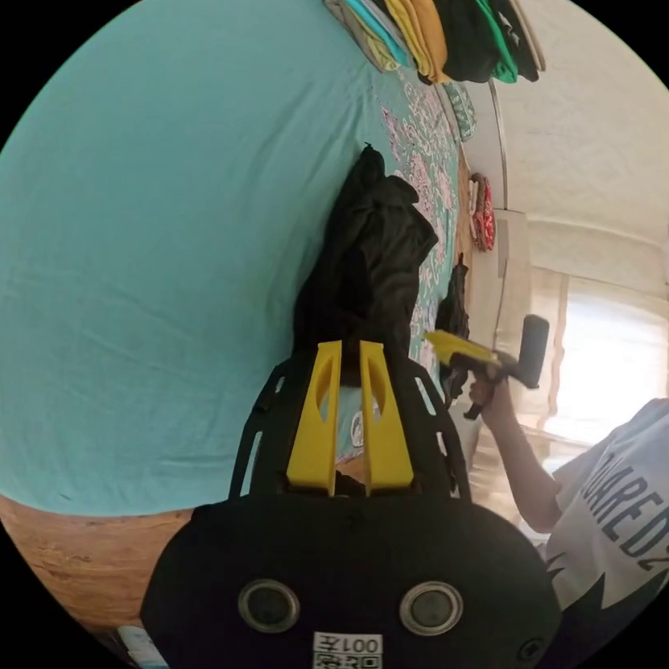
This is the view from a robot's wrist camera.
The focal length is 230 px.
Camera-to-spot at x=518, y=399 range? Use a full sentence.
In camera coordinates, the spot at x=518, y=399 has a depth of 1.39 meters.
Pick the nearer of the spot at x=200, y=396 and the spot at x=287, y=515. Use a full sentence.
Out of the spot at x=200, y=396 and the spot at x=287, y=515, closest to the camera is the spot at x=287, y=515.
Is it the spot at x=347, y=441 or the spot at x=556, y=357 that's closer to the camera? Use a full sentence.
Comparing the spot at x=347, y=441 with the spot at x=556, y=357, the nearer to the camera is the spot at x=347, y=441.
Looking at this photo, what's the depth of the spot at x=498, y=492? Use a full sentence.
In this image, the depth of the spot at x=498, y=492 is roughly 1.25 meters.
